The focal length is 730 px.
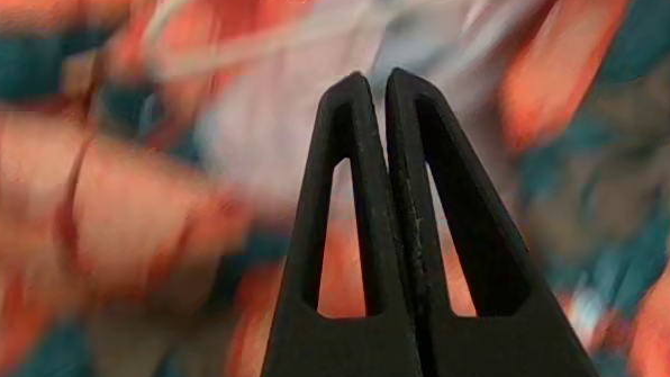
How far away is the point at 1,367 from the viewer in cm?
22.2

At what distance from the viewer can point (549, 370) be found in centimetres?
7.7

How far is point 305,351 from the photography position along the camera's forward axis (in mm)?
80

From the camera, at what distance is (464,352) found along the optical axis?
3.11 inches

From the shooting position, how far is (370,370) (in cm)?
7.8

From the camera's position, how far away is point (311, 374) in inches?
3.07

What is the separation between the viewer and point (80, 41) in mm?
264
